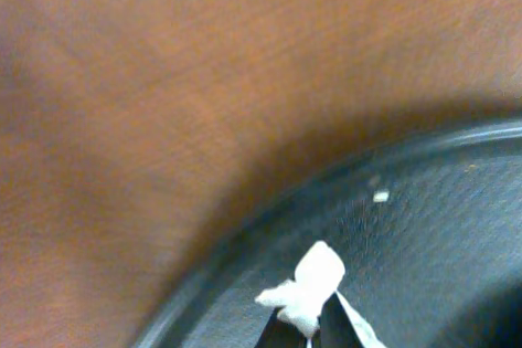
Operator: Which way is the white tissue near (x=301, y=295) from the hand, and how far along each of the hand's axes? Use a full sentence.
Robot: For the tool tip to get to the white tissue near (x=301, y=295), move it 0.002 m left, 0.011 m up and 0.011 m back.
